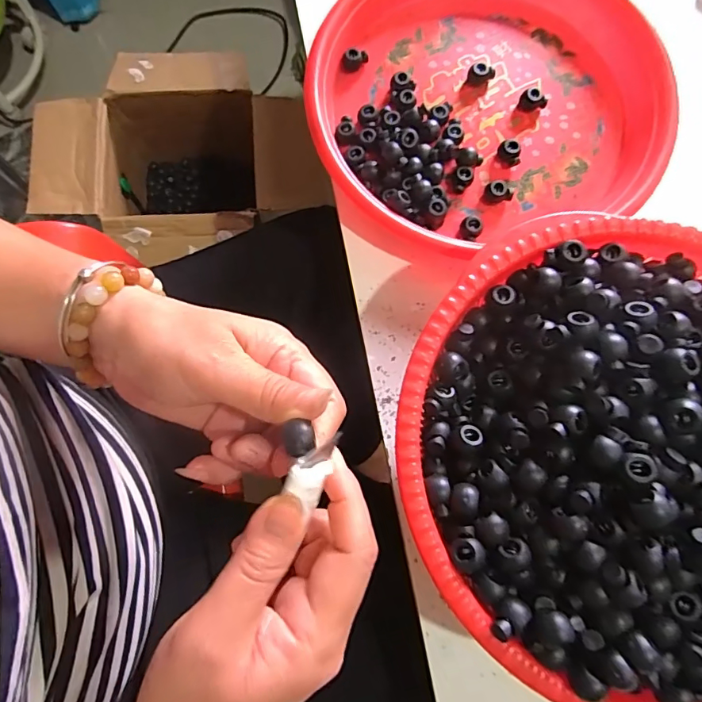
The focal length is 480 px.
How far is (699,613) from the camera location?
8.53 inches

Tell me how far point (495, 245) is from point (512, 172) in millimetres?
133

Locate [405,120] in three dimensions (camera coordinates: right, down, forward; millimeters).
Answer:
(38, -167, 345)

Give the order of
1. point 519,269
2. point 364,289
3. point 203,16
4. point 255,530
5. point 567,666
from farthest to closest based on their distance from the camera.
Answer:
1. point 203,16
2. point 364,289
3. point 519,269
4. point 567,666
5. point 255,530

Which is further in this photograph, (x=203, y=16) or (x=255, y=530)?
(x=203, y=16)

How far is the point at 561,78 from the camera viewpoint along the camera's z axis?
371 millimetres

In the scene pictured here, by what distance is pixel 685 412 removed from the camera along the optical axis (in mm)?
220

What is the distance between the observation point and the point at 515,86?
36.6cm

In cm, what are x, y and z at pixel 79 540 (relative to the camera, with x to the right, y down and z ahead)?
(-16.0, 11.1, 26.7)

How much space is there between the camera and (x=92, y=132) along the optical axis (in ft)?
1.973

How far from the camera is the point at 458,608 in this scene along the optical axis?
0.731ft

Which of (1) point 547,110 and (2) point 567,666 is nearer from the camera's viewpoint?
(2) point 567,666

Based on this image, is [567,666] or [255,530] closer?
[255,530]

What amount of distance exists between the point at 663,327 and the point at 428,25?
0.952ft

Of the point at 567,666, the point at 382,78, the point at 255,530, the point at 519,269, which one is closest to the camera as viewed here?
the point at 255,530

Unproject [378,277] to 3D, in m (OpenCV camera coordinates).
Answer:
(0.018, -0.053, 0.340)

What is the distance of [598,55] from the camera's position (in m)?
0.370

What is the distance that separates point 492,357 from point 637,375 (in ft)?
0.217

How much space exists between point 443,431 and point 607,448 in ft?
0.238

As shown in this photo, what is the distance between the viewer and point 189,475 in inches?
8.08

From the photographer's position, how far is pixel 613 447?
0.720 feet

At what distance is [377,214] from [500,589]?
0.241 meters

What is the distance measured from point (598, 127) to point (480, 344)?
222 millimetres
